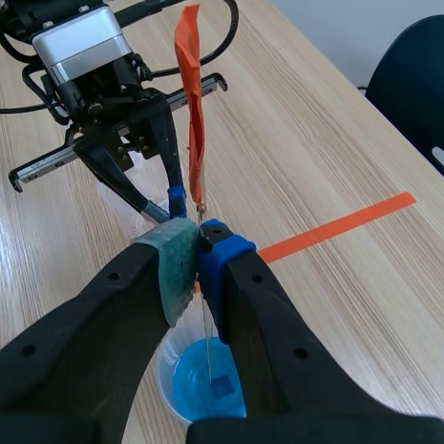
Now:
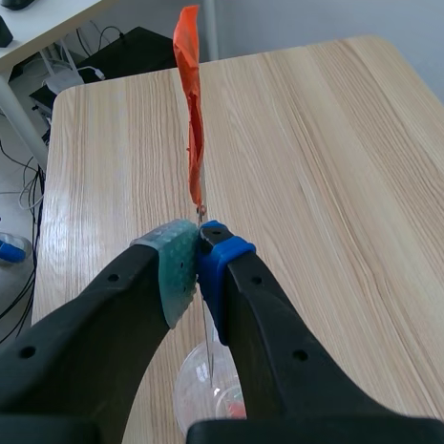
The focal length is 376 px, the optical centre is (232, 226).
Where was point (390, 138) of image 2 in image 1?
[251, 46]
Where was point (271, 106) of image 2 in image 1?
[157, 32]
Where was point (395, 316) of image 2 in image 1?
[260, 152]
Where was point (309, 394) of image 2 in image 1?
on the gripper
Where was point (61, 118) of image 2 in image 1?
out of view
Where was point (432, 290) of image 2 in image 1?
[284, 134]
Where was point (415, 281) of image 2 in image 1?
[272, 130]
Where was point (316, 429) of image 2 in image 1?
on the gripper
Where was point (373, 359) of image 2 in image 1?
[246, 178]
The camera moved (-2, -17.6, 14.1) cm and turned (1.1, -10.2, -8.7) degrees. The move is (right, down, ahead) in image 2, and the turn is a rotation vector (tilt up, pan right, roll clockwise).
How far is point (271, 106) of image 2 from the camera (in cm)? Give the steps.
Match in image 1: (157, 32)
Lens distortion: small
Corrected for the turn = (157, 32) rotated by (-1.1, 10.2, 8.7) degrees = (254, 39)
Parallax in y = 39 - 106 = -67 px
Pixels from centre = 39 - 226 = -187 px
Depth = (focal length × move down - pixels from centre × move ahead) / parallax = (376 × (-17.6) - (-187) × 14.1) / (-67) = (-6617.6 - (-2636.7)) / (-67) = -3980.9 / (-67) = 59.4 cm
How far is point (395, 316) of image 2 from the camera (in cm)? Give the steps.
Match in image 1: (260, 152)
Lens distortion: small
Corrected for the turn = (260, 152) rotated by (-1.1, 10.2, 8.7) degrees = (339, 168)
Parallax in y = 168 - 316 = -148 px
Pixels from centre = 168 - 226 = -58 px
Depth = (focal length × move down - pixels from centre × move ahead) / parallax = (376 × (-17.6) - (-58) × 14.1) / (-148) = (-6617.6 - (-817.8)) / (-148) = -5799.8 / (-148) = 39.2 cm
